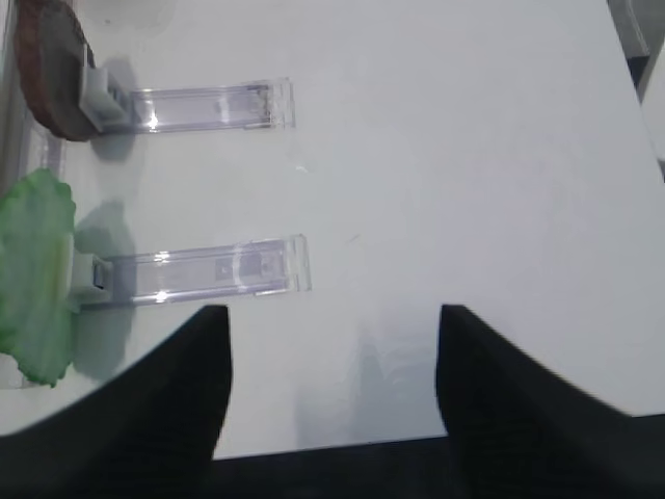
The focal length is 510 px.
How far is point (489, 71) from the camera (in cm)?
40.4
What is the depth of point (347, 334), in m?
0.333
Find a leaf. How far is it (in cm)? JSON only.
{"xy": [37, 208], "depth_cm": 27.2}
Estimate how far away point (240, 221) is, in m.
0.354
